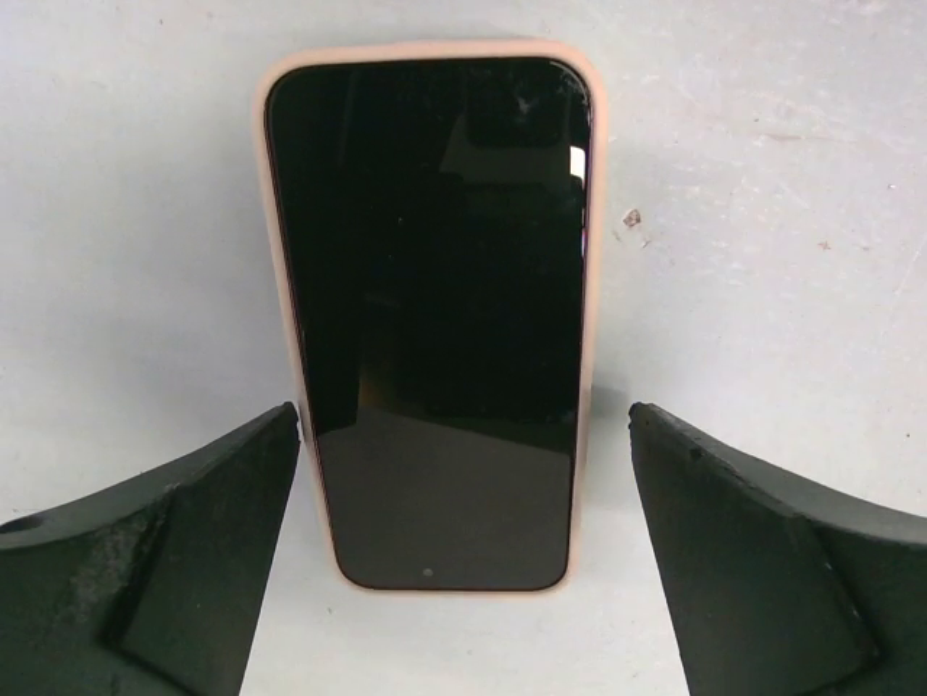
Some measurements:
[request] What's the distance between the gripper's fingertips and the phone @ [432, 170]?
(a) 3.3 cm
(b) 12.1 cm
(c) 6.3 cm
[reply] (c) 6.3 cm
